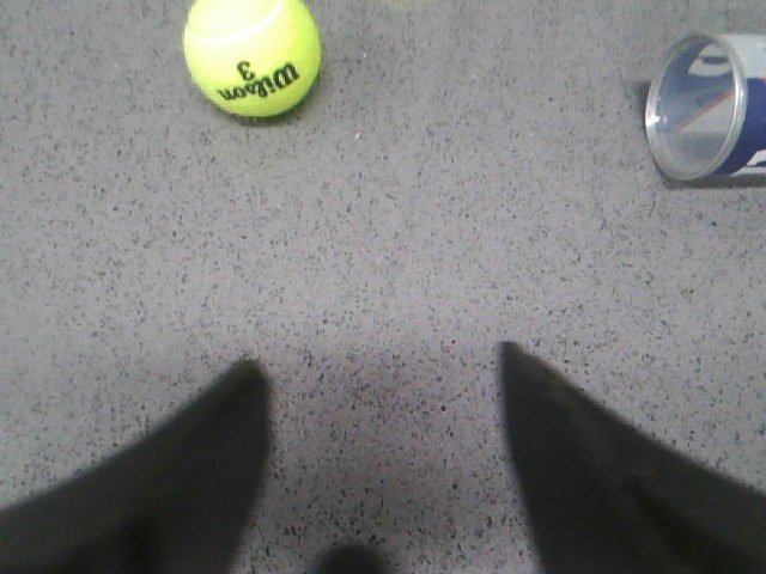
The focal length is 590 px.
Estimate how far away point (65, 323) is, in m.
0.268
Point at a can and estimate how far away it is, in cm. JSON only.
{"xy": [706, 102], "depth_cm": 33.0}
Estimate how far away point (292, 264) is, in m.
0.290
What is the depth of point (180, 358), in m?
0.266
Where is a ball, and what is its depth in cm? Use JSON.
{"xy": [251, 50], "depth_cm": 27.5}
